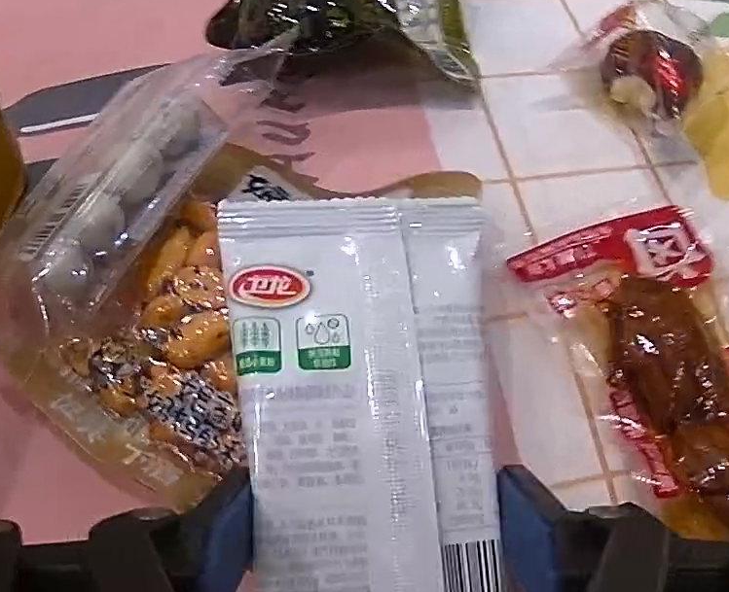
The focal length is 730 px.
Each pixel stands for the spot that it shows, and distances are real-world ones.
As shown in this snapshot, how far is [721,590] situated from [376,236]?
106 millimetres

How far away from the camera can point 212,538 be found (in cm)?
10.9

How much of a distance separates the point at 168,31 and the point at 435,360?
18.3 cm

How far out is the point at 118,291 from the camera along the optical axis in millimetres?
171

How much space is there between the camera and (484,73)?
0.247 metres

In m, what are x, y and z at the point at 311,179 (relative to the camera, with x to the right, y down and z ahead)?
(-0.016, -0.036, 0.221)

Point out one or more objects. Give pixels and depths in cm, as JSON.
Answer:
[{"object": "silver-white sachet", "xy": [372, 428], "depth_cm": 14.8}]

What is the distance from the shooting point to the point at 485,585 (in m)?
0.139

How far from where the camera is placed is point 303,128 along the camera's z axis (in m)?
0.232

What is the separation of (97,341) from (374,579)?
0.087 meters

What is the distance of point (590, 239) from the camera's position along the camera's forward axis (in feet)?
0.654

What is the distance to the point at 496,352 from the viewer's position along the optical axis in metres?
0.189

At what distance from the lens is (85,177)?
0.181 metres

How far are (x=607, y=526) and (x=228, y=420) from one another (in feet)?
0.298

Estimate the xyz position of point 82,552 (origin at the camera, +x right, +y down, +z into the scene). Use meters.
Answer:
(-0.040, 0.036, 0.092)

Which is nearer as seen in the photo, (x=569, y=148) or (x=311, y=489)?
(x=311, y=489)

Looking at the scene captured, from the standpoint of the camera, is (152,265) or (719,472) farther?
(152,265)

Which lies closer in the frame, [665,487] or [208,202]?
[665,487]
